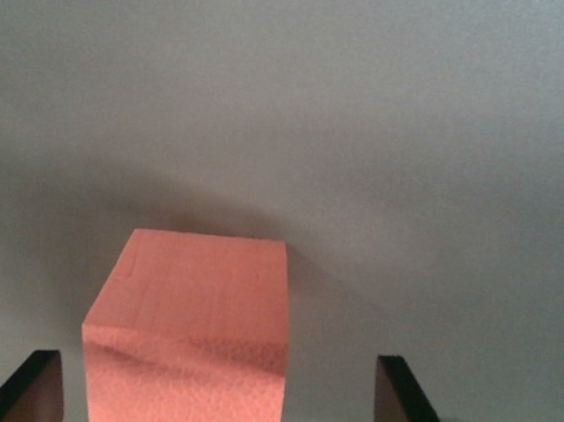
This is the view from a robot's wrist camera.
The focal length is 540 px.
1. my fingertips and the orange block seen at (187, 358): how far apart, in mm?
27
